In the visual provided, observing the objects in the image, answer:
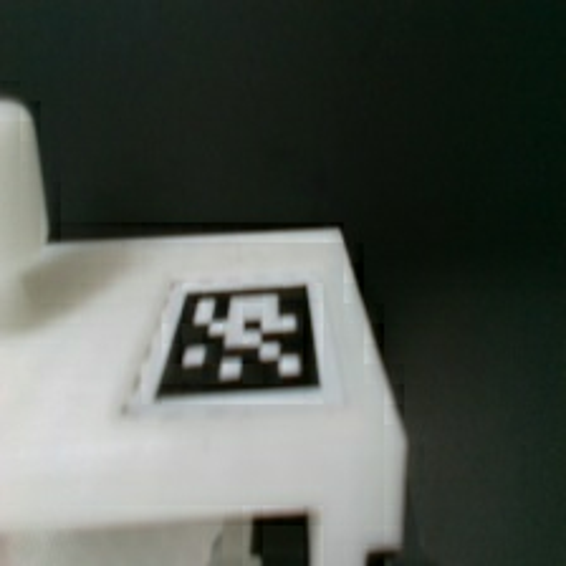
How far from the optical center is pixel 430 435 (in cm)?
9.3

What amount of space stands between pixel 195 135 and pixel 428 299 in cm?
5.3

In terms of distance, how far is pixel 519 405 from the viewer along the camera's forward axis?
0.092m

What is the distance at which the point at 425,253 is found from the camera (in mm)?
86

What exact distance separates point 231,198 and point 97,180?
27mm

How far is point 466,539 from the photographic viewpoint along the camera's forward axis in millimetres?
98

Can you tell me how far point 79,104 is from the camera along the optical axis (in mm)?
78

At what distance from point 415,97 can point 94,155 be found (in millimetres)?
64

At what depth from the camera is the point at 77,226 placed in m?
0.083

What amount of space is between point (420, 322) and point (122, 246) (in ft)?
0.212

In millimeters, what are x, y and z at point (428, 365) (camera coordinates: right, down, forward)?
(32, 11, 90)

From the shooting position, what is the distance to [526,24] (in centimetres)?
7.8

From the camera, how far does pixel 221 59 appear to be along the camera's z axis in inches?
3.06

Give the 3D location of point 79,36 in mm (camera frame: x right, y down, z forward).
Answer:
(-39, -26, 76)

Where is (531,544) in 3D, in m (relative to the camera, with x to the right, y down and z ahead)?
(0.061, 0.037, 0.099)

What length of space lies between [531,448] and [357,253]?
51 millimetres

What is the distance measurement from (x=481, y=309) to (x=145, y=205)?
0.073m

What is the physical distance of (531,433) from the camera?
0.094m
